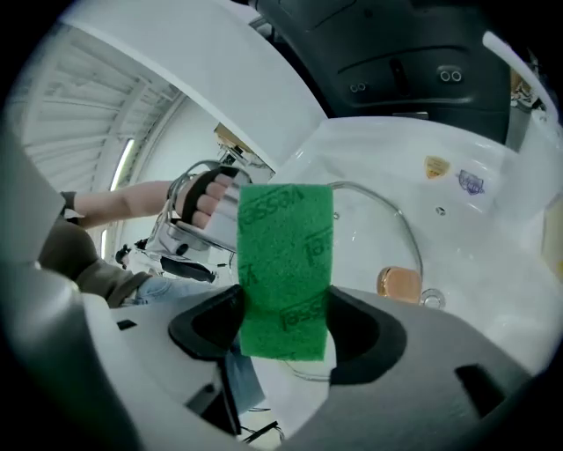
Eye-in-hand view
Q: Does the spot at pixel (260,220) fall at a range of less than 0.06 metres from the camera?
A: Nope.
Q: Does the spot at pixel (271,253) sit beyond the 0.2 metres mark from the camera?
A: Nope.
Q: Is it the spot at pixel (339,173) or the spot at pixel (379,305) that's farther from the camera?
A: The spot at pixel (339,173).
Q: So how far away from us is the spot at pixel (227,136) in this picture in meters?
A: Roughly 1.123 metres.
